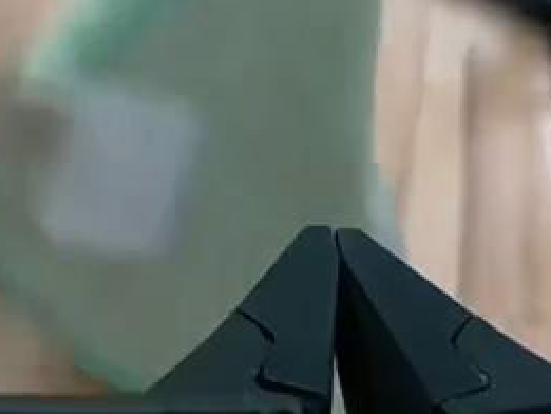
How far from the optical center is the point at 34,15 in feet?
1.26

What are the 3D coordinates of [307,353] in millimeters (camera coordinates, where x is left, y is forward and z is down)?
(-3, 67, 14)

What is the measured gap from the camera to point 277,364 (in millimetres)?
65

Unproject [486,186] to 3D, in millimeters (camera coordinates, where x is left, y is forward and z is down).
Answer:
(-147, 477, -14)

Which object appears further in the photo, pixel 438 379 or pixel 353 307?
pixel 353 307

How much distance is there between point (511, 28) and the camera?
644mm

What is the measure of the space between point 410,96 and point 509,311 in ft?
0.57

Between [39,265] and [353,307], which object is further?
[39,265]

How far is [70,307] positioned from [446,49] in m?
0.41

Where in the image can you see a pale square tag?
(110, 165)

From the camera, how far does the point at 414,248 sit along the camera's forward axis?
0.41 meters

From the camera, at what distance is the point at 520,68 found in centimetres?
60.2

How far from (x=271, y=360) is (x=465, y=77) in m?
0.53

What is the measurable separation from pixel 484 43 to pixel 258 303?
1.893 ft

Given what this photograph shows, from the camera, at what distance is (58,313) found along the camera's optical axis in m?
0.28

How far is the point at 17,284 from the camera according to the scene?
0.28m

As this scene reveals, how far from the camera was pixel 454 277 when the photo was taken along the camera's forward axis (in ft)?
1.35
